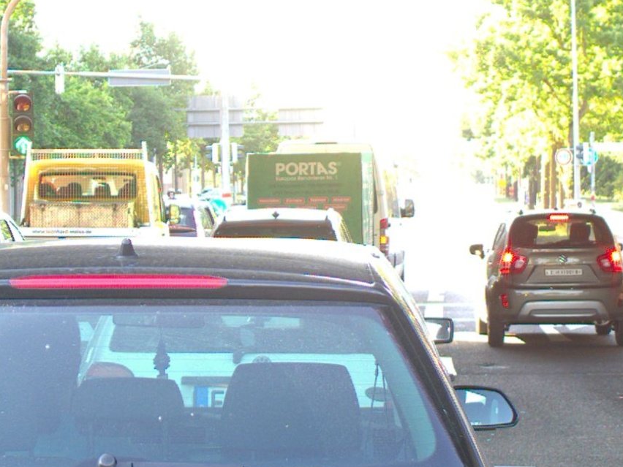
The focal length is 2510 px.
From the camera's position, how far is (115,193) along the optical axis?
36.0m

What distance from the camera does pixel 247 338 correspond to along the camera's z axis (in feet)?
15.3

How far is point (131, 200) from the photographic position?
3593 centimetres

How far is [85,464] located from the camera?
4693 mm

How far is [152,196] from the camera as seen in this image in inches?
1419
